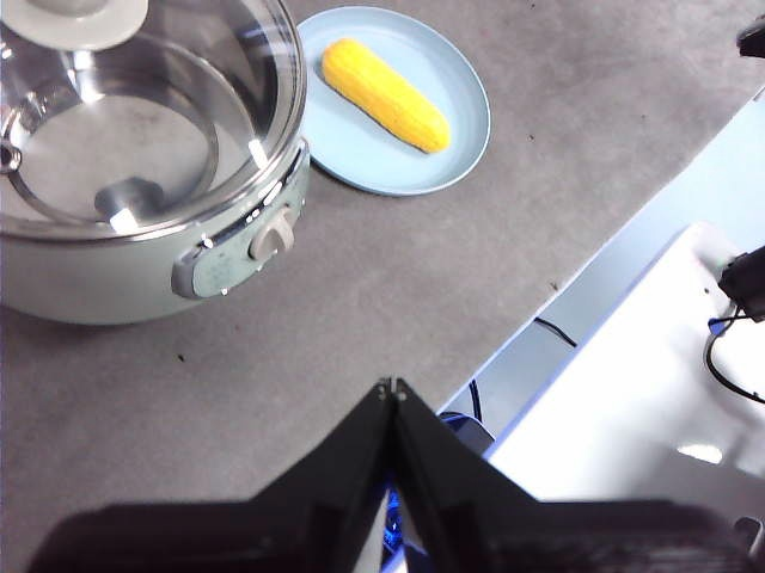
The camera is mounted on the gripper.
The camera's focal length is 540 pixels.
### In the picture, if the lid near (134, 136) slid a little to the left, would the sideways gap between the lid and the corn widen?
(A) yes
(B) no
(A) yes

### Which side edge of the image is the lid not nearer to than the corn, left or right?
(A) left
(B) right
(B) right

